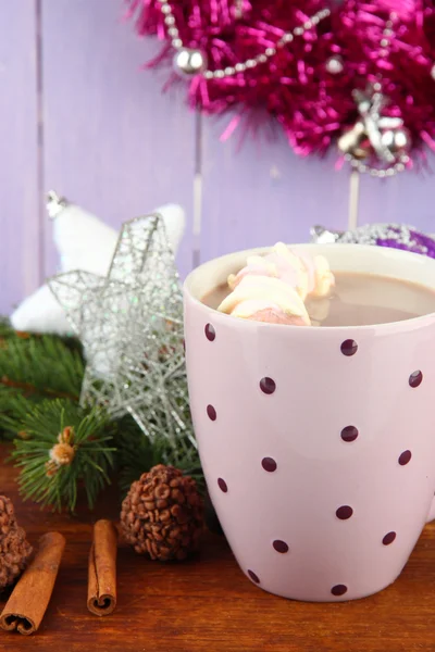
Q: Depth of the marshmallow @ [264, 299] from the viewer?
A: 17.7 in.
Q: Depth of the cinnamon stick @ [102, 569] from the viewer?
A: 18.5 in.
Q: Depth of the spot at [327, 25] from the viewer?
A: 26.6 in.
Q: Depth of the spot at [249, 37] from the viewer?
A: 26.2 in.
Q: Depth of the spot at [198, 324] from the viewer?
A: 17.6 in.
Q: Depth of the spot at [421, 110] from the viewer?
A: 26.8 in.
